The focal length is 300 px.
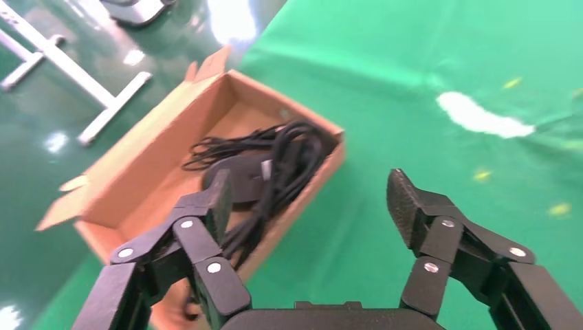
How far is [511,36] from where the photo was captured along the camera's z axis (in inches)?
14.37

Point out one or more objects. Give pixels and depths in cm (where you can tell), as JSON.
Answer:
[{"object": "power cord", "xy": [295, 155]}, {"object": "mouse", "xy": [234, 183]}, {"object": "box", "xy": [155, 161], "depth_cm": 35.4}]

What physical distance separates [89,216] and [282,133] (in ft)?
0.744

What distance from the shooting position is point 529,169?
0.972ft

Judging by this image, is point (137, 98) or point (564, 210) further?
point (137, 98)

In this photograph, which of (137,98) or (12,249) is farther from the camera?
(137,98)

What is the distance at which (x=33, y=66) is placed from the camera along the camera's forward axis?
1794mm

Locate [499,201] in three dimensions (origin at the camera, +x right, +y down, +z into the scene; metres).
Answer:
(0.203, 0.032, 0.290)

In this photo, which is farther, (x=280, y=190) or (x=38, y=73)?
(x=38, y=73)

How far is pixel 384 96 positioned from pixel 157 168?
290 mm

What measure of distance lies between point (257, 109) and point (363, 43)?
0.566 ft

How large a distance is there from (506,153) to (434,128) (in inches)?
2.90

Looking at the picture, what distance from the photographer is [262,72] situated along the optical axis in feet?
1.381

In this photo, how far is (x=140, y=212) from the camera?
362 millimetres

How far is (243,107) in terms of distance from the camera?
0.397m

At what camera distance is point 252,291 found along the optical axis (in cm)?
30.1

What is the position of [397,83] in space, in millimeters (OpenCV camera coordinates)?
(130, -106, 371)

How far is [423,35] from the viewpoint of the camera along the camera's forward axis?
0.393 m
